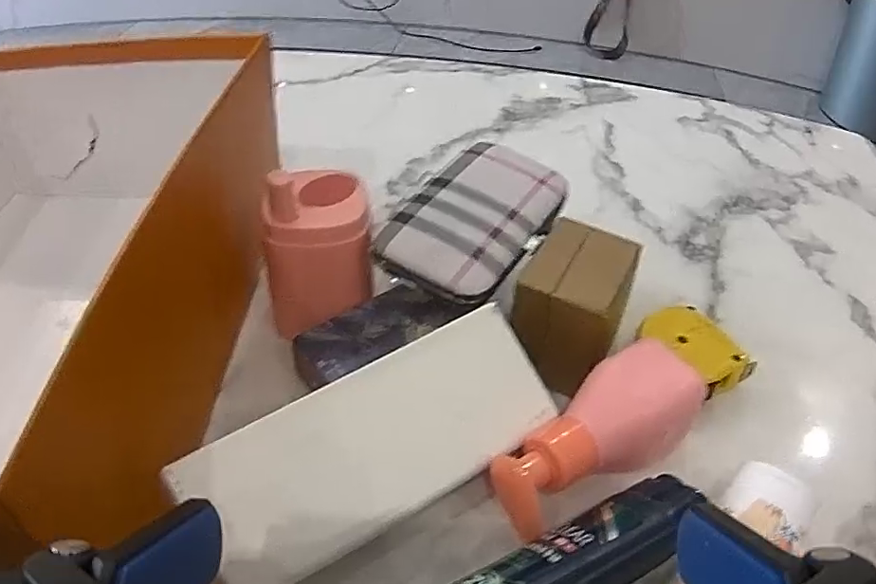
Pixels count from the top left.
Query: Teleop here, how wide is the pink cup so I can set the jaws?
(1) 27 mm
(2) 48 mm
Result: 2
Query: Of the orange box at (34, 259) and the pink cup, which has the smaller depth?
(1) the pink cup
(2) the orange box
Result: 1
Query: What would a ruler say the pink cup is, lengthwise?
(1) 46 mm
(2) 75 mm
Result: 2
